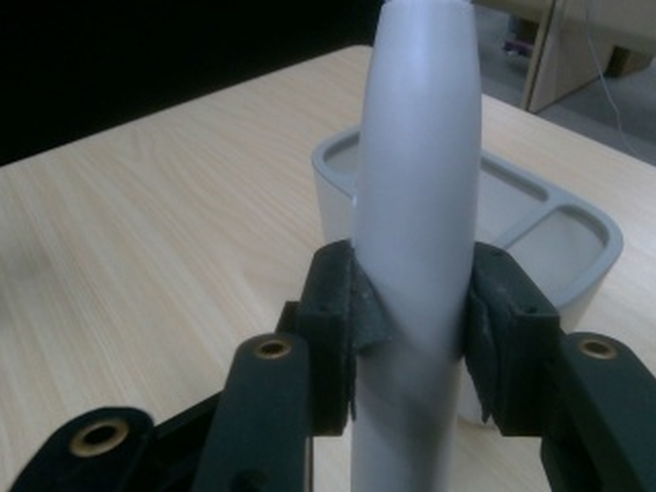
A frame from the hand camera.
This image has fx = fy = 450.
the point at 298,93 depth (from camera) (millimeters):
532
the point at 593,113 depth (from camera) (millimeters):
1673
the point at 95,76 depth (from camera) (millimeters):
726
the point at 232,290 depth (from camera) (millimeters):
325
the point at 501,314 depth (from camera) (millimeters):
76
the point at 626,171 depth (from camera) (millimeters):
389
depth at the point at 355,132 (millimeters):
251
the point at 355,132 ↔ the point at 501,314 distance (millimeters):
192
